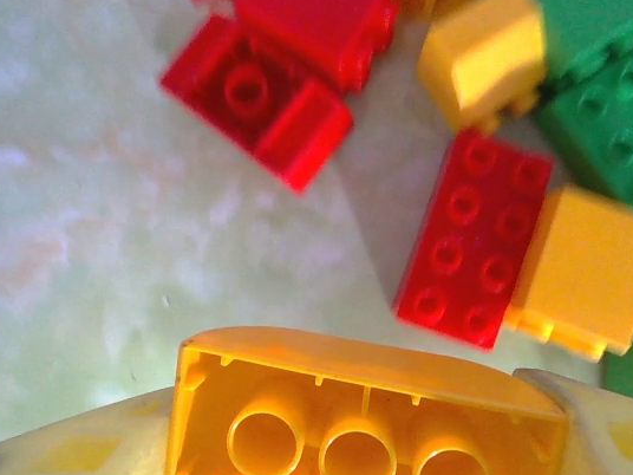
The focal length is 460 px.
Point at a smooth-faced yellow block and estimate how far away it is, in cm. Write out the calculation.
Position in the image: (593, 256)
Edges: (563, 345), (611, 201)
Size in the image = √((611 - 563)² + (345 - 201)²) = 152 px
Real size ≈ 4.4 cm
Distance = focal length · real size / size in the image = 460 · 4.4 / 152 = 13.3 cm
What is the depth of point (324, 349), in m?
0.083
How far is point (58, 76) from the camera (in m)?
0.167
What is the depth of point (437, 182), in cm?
15.5
